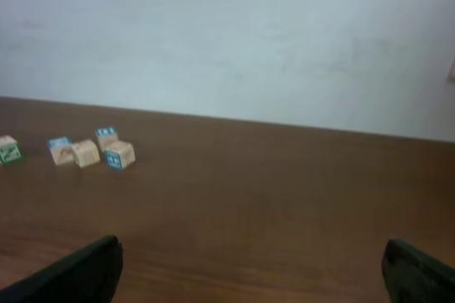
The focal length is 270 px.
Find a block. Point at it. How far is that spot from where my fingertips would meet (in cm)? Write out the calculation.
Where the fingertips would meet: at (250, 250), depth ≈ 9.5 cm
Block: at (3, 146), depth ≈ 41.9 cm
Ahead = object depth − fingertip depth = 41.9 − 9.5 = 32.4 cm
Right of the fingertips ≈ -38.2 cm
Down from the fingertips ≈ -4.1 cm
Total distance = √(ahead² + right² + down²) = √(32.4² + (-38.2)² + (-4.1)²) = 50.3 cm
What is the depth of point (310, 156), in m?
0.515
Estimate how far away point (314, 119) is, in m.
0.623
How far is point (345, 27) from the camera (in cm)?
52.2
